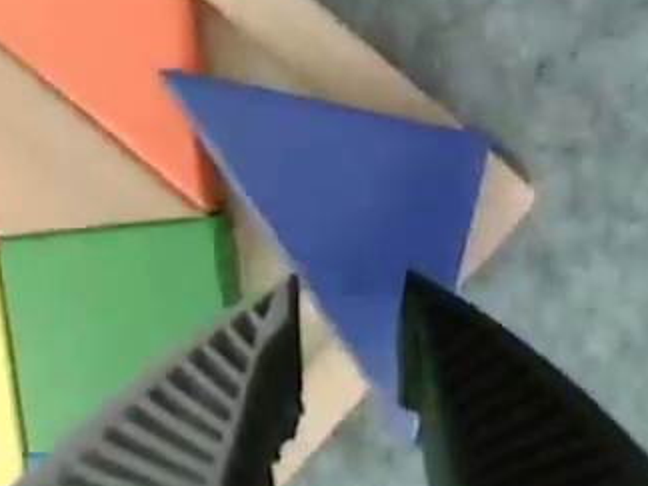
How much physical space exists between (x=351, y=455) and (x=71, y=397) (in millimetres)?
43

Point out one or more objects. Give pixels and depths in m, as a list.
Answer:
- green square (109, 307): 0.137 m
- square wooden tray (349, 45): 0.122 m
- blue triangle (337, 187): 0.125 m

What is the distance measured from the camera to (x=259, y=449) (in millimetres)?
103

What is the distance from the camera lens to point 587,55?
123mm

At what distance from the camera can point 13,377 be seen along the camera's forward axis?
0.143 meters

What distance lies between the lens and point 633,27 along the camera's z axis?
12.1 cm

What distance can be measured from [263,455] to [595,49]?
69 mm

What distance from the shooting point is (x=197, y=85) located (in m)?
0.123

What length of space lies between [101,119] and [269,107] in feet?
0.079

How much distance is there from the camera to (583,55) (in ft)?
0.402

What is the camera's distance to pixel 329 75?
12.5cm

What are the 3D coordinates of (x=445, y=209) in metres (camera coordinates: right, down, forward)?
(0.017, -0.005, 0.127)

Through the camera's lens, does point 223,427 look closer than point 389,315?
Yes

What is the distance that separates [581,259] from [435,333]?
0.107 feet

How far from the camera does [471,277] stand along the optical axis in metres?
0.135

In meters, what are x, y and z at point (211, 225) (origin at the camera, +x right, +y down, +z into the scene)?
(-0.016, -0.003, 0.131)

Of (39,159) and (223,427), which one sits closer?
(223,427)
